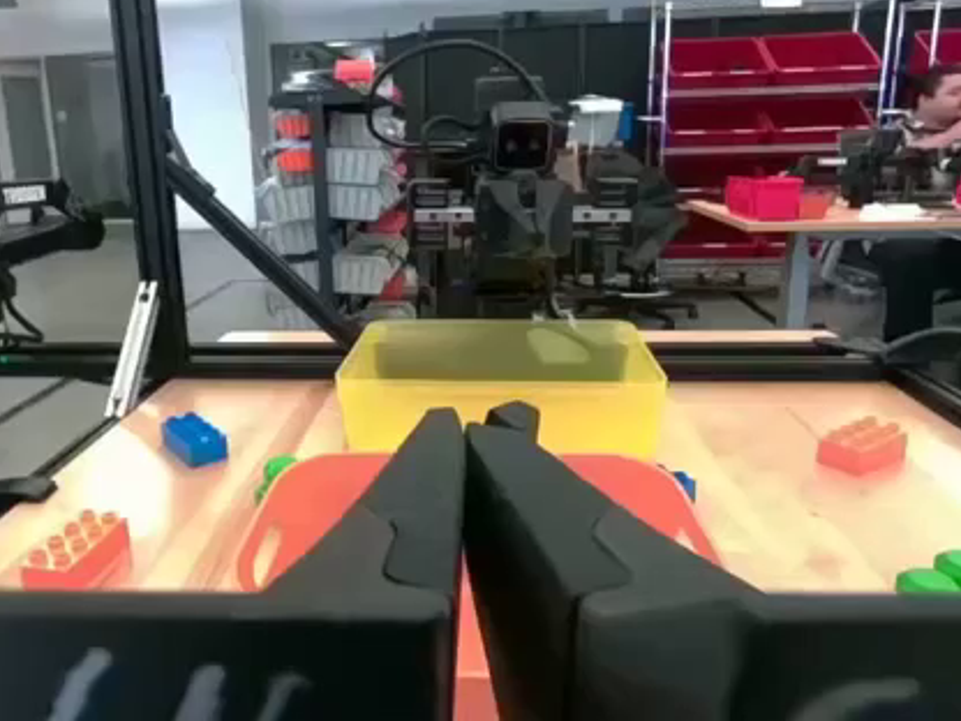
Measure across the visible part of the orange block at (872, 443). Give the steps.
True size ≈ 6.5 cm
Endpoints: (818, 460), (904, 434)
Size in the image = √((904 − 818)² + (460 − 434)²) = 90 px
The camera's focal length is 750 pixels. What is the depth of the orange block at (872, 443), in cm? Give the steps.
Distance from the camera = focal length × true size / size in the image = 750 × 6.5 / 90 = 54.2 cm
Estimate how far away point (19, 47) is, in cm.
467.5
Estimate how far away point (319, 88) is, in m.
2.884
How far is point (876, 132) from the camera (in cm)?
246.8
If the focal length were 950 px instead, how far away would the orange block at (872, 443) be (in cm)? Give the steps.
Distance from the camera = focal length × true size / size in the image = 950 × 6.5 / 90 = 68.6 cm
